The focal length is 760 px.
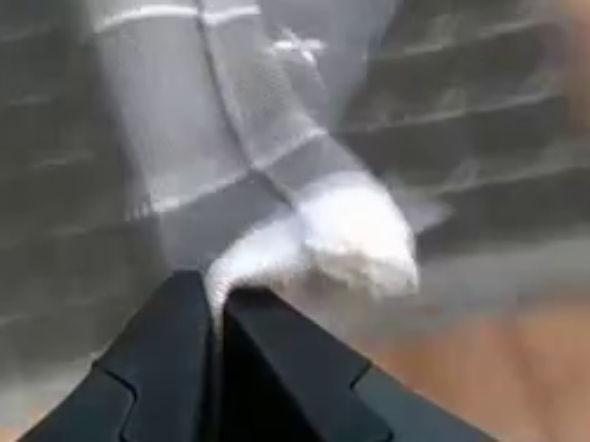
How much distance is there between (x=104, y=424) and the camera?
6.2 centimetres

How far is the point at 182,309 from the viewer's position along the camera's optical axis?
0.089 meters

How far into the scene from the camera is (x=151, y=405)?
6.5 centimetres

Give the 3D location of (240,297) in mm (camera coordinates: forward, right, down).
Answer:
(95, -7, 9)

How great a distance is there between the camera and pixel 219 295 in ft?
0.313

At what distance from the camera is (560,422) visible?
12.80 inches

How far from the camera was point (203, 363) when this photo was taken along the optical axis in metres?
0.077

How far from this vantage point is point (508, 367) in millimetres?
325

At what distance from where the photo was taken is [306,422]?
0.220 ft

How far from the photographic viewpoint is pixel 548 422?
324mm
